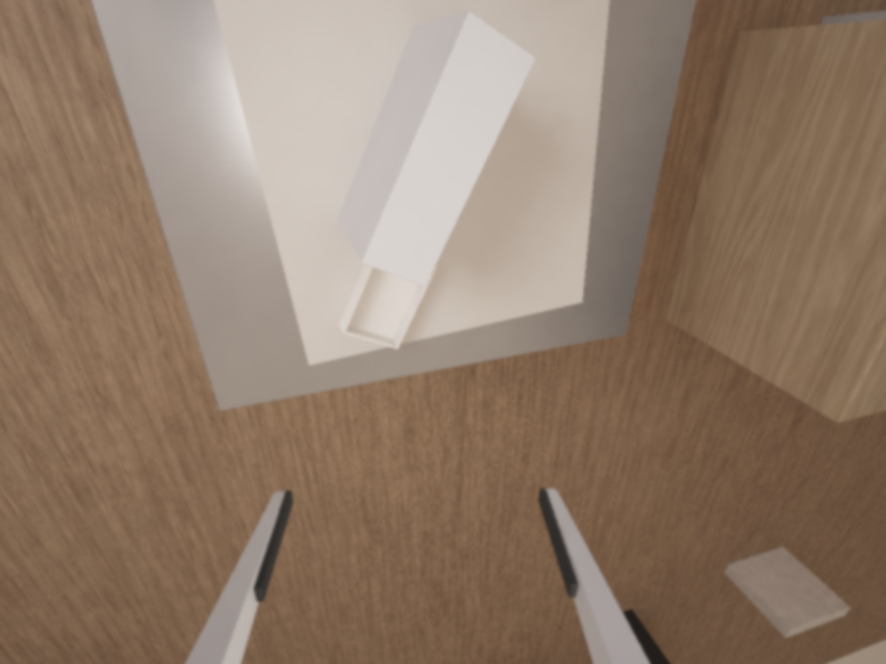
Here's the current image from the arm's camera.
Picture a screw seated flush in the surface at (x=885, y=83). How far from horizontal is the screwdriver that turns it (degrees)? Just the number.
0
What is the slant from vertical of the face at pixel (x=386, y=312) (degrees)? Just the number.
90
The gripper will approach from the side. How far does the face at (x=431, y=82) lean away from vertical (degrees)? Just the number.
1
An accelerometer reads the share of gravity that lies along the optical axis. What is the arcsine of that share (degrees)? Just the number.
57
